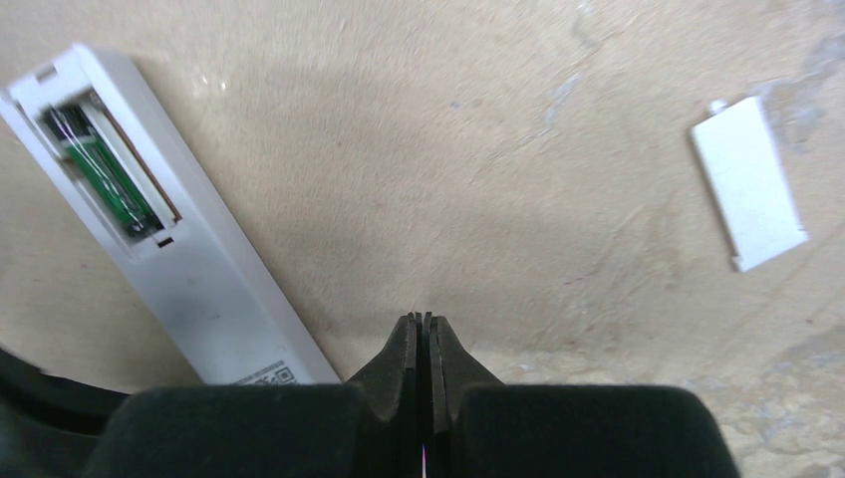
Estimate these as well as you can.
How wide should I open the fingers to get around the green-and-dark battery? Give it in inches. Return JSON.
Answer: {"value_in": 0.4}
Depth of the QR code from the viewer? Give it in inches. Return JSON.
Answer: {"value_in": 6.0}
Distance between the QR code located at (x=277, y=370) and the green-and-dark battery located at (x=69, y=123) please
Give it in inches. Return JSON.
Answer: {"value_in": 4.0}
